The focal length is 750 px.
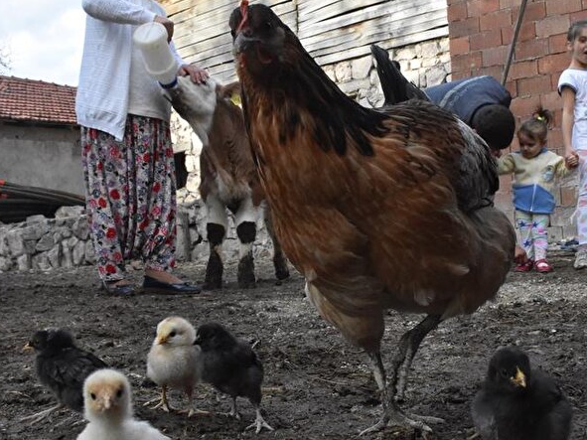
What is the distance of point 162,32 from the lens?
5856 mm

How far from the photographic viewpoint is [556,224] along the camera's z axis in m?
9.67

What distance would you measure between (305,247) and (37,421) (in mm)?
1577

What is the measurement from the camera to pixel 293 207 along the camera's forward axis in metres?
2.71

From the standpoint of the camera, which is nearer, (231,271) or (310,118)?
(310,118)

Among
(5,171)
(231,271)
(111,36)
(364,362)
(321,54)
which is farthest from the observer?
(5,171)

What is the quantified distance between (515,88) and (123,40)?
18.7ft

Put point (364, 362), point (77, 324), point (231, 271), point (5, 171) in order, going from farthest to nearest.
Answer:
1. point (5, 171)
2. point (231, 271)
3. point (77, 324)
4. point (364, 362)

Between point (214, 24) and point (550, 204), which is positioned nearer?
point (550, 204)

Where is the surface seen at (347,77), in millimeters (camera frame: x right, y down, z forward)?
(881, -2320, 12282)

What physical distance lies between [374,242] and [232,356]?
0.95 m

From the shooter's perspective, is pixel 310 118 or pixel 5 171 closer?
pixel 310 118

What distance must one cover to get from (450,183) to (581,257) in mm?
5105

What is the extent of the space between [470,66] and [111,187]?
6.03 meters

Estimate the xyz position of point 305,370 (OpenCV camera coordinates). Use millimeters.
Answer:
(67, 828, 4115)

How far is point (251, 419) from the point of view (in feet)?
11.2

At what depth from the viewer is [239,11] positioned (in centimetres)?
267

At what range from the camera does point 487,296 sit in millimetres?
3108

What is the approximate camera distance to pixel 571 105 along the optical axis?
7411 mm

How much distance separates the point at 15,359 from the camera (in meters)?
4.54

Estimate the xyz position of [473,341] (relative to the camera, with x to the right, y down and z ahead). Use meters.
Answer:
(1.11, 0.75, 4.56)

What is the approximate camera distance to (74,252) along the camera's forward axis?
44.2ft

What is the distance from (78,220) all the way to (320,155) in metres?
11.9
